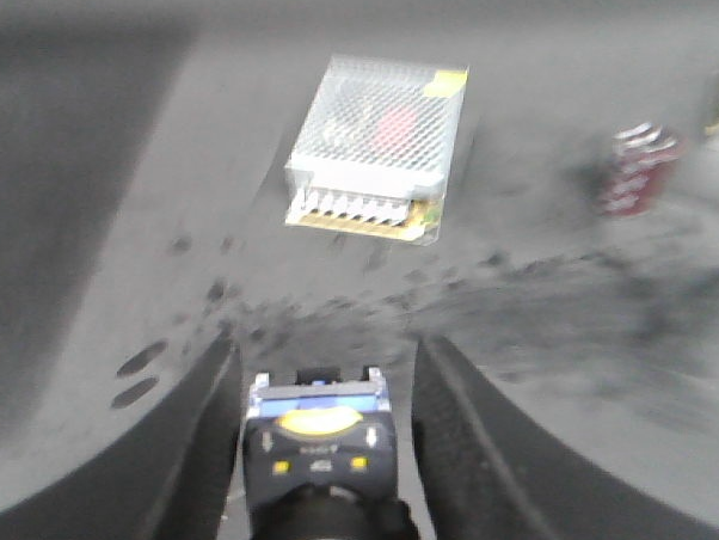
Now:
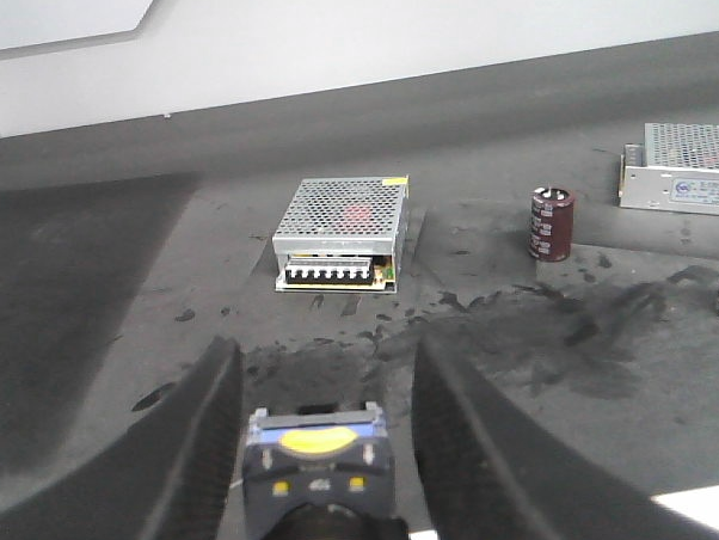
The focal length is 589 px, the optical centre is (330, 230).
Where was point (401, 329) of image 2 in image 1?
[439, 296]
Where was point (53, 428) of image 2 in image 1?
[24, 389]
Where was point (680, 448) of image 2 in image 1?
out of view
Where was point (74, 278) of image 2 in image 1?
[46, 170]
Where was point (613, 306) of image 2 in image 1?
[697, 295]
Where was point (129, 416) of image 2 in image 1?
[115, 383]
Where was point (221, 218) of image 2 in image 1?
[223, 99]
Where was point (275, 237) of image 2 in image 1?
[291, 159]
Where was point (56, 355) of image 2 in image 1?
[27, 283]
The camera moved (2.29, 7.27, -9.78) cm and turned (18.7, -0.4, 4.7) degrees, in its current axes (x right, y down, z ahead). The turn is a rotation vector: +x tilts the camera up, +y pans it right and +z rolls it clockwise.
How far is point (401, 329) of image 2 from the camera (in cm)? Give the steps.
In image 1: (439, 296)
Lens distortion: small
With the camera's turn undone = (439, 296) rotated by (-18.7, 0.4, -4.7) degrees = (468, 495)
Parallax in y = 495 - 329 = 166 px
Pixels from centre = 495 - 230 = 265 px
Depth = (focal length * move down - pixels from centre * move ahead) / parallax = (589 * 7.27 - 265 * (-9.78)) / 166 = (4282.03 - (-2591.7)) / 166 = 6873.73 / 166 = 41.4 cm
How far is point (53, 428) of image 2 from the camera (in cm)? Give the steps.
In image 1: (24, 389)
Lens distortion: small
With the camera's turn undone = (24, 389) rotated by (-18.7, 0.4, -4.7) degrees = (3, 654)
Parallax in y = 654 - 428 = 226 px
Pixels from centre = 654 - 230 = 424 px
Depth = (focal length * move down - pixels from centre * move ahead) / parallax = (589 * 7.27 - 424 * (-9.78)) / 226 = (4282.03 - (-4146.72)) / 226 = 8428.75 / 226 = 37.3 cm
